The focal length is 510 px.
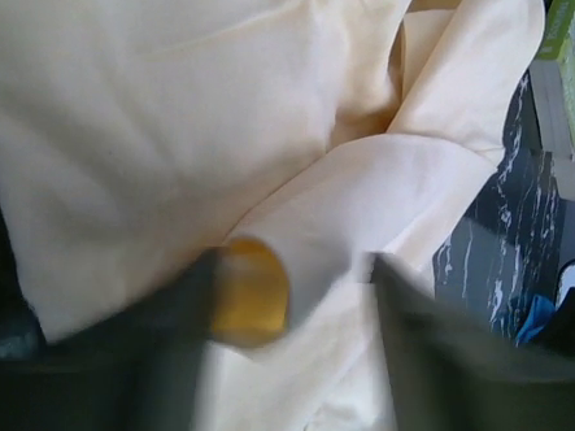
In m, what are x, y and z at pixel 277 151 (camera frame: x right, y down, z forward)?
(-0.003, -0.021, 0.166)

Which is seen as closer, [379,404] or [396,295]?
[396,295]

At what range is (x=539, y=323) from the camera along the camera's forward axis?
0.592 meters

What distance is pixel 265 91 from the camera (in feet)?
0.516

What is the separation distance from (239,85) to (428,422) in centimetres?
10.4

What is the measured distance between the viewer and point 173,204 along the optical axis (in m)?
0.147

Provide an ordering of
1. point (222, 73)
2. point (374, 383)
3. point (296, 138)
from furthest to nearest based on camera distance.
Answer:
point (374, 383)
point (296, 138)
point (222, 73)

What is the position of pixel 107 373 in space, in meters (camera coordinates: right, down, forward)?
(-0.025, 0.022, 0.073)

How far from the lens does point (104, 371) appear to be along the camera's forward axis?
0.237ft

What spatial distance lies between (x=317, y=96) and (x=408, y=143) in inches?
1.96

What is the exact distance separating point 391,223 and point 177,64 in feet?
0.309

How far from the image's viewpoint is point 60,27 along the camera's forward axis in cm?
11.6

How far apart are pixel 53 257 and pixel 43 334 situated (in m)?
0.025

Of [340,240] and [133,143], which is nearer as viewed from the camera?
[133,143]

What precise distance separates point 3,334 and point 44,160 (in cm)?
4.8

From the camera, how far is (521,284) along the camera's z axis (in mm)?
546

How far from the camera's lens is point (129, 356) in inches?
3.21

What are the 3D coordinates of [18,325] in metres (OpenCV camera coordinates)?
(-0.071, 0.029, 0.136)

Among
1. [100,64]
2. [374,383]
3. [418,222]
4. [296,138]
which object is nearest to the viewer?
[100,64]

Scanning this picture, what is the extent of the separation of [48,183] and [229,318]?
5.8 cm

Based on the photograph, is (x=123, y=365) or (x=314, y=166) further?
(x=314, y=166)

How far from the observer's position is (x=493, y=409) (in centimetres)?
6.2

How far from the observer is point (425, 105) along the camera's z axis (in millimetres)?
216
